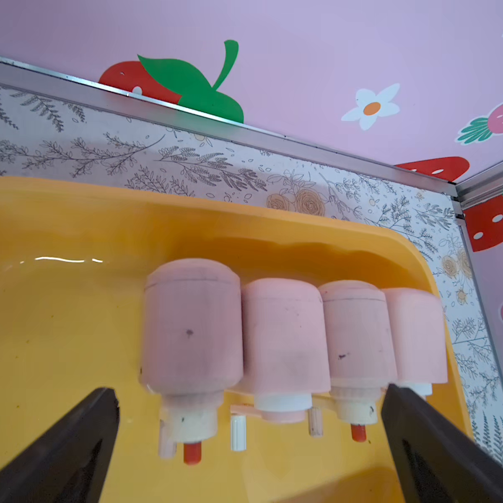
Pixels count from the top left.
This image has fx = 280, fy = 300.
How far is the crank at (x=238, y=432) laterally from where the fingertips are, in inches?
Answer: 0.3 inches to the left
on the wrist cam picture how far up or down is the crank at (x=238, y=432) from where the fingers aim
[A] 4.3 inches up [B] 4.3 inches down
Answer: [B]
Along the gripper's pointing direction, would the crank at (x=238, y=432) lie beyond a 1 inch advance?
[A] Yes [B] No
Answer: [A]
